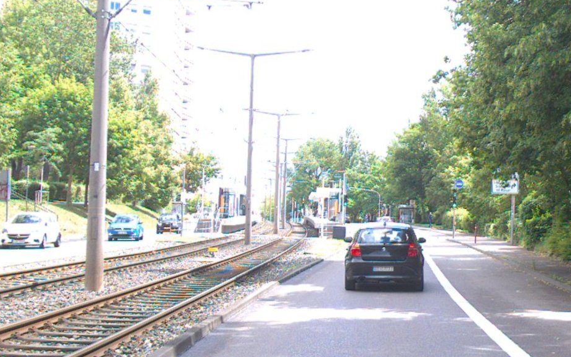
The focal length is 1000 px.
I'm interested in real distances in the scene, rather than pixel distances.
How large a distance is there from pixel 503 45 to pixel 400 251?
207 inches

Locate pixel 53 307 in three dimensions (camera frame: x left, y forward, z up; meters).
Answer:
(3.86, 17.24, -2.08)

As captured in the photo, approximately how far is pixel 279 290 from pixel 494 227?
5319 centimetres

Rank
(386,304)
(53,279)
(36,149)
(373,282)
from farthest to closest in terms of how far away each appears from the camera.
1. (36,149)
2. (53,279)
3. (373,282)
4. (386,304)

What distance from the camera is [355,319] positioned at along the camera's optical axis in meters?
15.1

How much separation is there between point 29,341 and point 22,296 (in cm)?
627

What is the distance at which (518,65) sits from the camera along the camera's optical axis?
68.6ft

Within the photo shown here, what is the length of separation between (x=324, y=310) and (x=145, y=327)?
3.88 m

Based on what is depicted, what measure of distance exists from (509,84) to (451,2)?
18665mm

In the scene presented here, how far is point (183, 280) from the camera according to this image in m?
24.5

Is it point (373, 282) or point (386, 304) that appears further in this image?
point (373, 282)

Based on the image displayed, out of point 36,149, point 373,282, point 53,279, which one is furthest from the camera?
point 36,149

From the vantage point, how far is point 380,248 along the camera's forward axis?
20243 mm

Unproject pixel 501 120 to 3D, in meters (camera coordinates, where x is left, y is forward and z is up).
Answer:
(-4.65, 21.14, 1.20)

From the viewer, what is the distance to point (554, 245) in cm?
3597

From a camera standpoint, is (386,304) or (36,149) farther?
(36,149)

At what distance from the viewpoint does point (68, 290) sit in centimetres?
2093

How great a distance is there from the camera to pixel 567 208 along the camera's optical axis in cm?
3636

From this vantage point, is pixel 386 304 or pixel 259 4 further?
pixel 259 4

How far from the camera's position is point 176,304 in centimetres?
1875

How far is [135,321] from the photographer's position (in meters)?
15.6

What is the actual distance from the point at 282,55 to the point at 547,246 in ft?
67.2

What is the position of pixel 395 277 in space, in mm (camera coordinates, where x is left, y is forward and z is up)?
(-2243, 20254, -1935)
